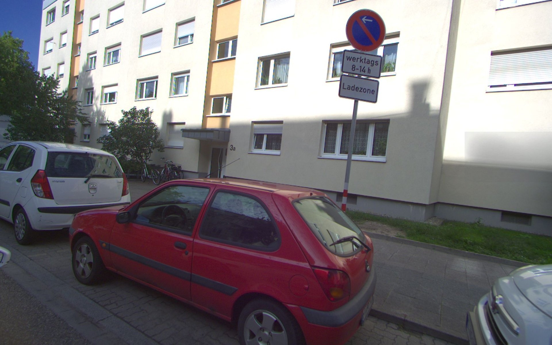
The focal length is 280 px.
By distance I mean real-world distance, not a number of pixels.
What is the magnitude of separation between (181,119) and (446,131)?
12.7 m

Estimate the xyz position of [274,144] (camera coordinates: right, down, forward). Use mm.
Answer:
(-146, -1549, 12684)

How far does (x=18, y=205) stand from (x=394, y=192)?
30.1 ft

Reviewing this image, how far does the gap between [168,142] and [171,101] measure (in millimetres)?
2273

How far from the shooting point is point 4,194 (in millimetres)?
4548

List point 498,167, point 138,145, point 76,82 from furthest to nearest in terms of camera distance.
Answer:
1. point 76,82
2. point 138,145
3. point 498,167

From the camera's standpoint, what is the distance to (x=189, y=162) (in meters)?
15.2

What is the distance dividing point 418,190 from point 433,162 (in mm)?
924

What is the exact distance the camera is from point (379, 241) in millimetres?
6657

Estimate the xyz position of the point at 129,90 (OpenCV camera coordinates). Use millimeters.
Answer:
(-9871, -5776, 19001)

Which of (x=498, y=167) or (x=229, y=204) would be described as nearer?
(x=229, y=204)

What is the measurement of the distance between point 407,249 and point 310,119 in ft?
20.8

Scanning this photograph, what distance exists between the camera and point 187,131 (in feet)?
44.7

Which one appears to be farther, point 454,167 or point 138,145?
point 138,145

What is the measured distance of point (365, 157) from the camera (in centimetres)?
996

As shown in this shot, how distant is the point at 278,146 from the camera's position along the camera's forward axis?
12.6 m

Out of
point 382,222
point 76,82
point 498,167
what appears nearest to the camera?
point 382,222

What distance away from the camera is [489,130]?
983cm

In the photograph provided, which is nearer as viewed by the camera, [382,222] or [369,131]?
[382,222]

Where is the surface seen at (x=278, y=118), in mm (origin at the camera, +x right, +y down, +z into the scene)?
(61, -2476, 11882)

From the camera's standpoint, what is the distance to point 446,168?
415 inches

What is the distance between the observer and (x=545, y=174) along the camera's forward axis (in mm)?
9150

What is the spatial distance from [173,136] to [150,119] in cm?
158
